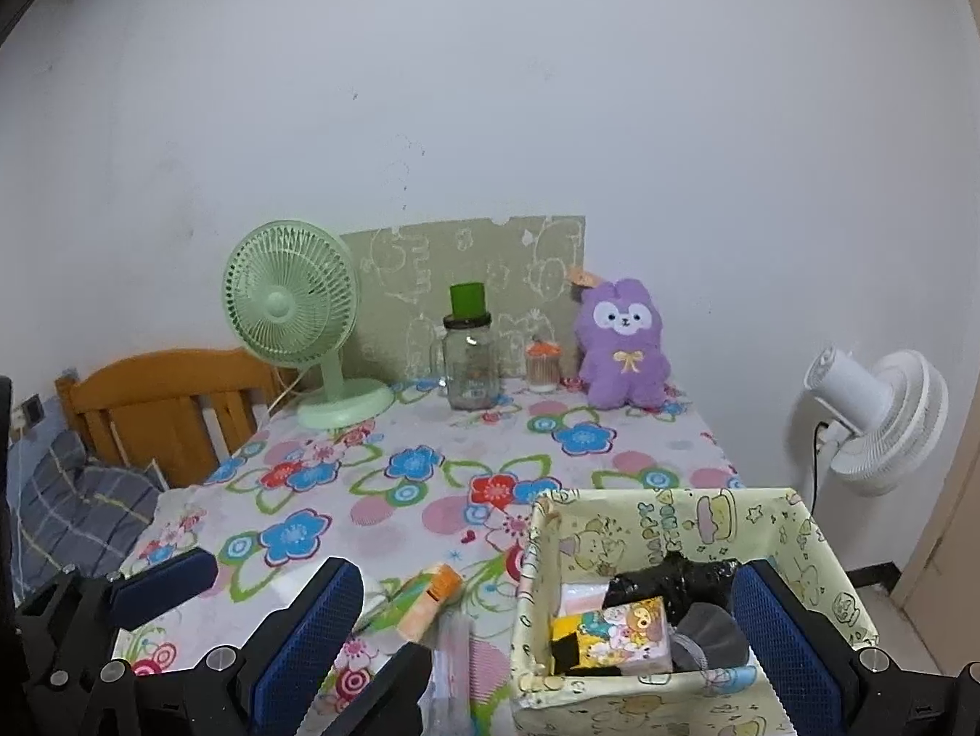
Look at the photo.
If the white fan at (890, 411) is tapped gently on its right side as the camera sees it, so it shifts a bit, are the purple plush bunny at (620, 325) and the white fan at (890, 411) closer together or further apart afterwards? -> Closer together.
Which way should a wrist camera swing, right or left, to re-center its view from the purple plush bunny at (620, 325) to the white fan at (890, 411)? -> Right.
